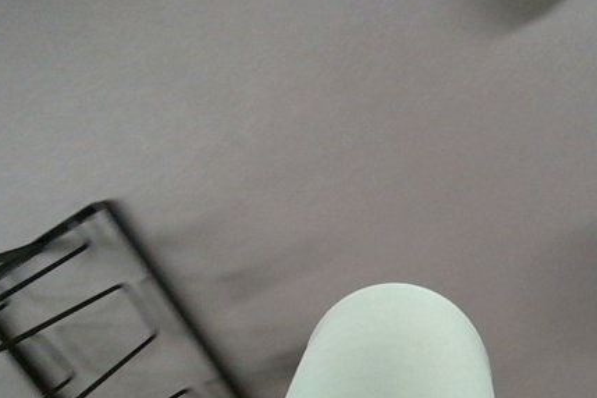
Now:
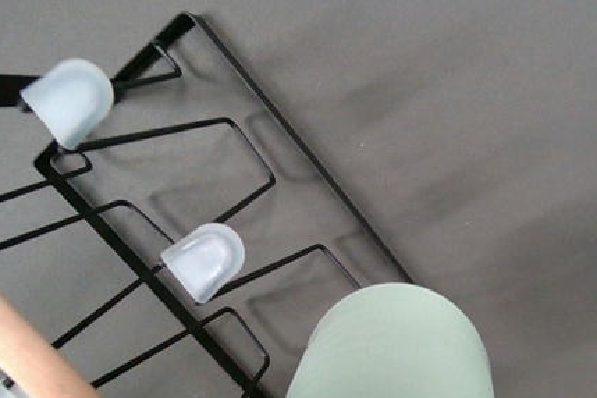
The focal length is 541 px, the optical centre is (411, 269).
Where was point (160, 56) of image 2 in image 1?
[73, 231]
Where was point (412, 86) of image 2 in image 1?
[272, 277]
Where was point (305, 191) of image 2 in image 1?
[182, 343]
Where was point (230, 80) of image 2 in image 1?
[128, 253]
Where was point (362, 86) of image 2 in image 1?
[232, 272]
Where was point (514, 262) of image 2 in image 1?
out of view
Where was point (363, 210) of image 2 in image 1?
[228, 364]
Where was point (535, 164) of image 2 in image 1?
hidden
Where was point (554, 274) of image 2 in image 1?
out of view
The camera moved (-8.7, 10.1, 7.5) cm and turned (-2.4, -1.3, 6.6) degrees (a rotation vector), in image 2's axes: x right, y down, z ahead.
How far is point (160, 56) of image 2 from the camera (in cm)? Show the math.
In image 1: (73, 231)
Lens distortion: small
With the camera's turn undone = (73, 231) rotated by (2.4, 1.3, -6.6) degrees = (86, 247)
Parallax in y = 247 - 56 = 191 px
Pixels from centre = 247 - 269 = -22 px
Depth = (focal length * move down - pixels from centre * move ahead) / parallax = (541 * 10.1 - (-22) * 7.5) / 191 = (5464.1 - (-165)) / 191 = 5629.1 / 191 = 29.5 cm
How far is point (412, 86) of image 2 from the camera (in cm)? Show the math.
In image 1: (272, 277)
Lens distortion: small
With the camera's turn undone = (272, 277) rotated by (2.4, 1.3, -6.6) degrees = (286, 270)
Parallax in y = 270 - 86 = 184 px
Pixels from centre = 270 - 269 = 1 px
Depth = (focal length * move down - pixels from centre * move ahead) / parallax = (541 * 10.1 - 1 * 7.5) / 184 = (5464.1 - 7.5) / 184 = 5456.6 / 184 = 29.7 cm
